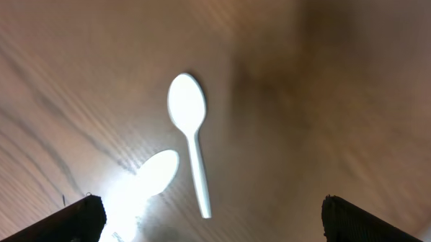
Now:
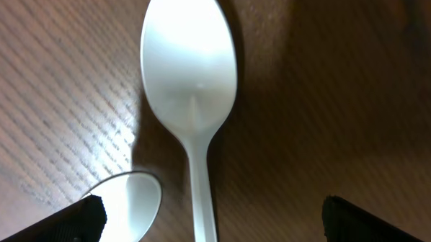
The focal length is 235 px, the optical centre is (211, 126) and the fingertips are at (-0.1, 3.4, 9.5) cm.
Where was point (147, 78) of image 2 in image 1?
[169, 108]
